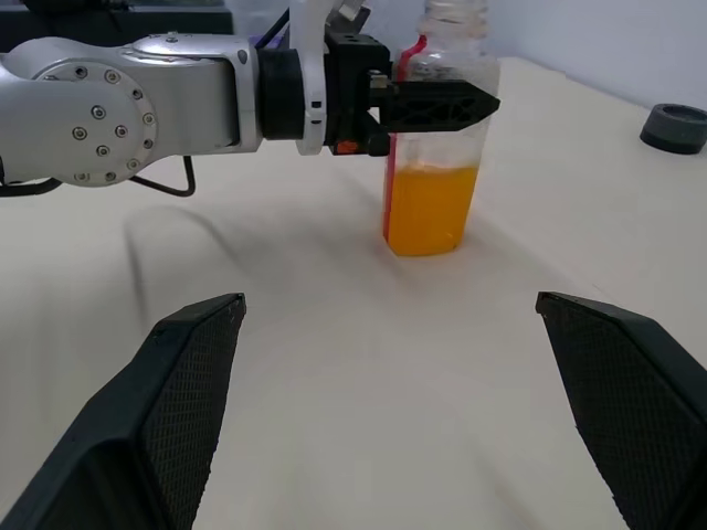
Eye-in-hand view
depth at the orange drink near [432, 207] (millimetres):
287
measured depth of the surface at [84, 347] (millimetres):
239
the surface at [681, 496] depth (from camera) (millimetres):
61
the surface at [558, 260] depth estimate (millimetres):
311
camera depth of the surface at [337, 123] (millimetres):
242
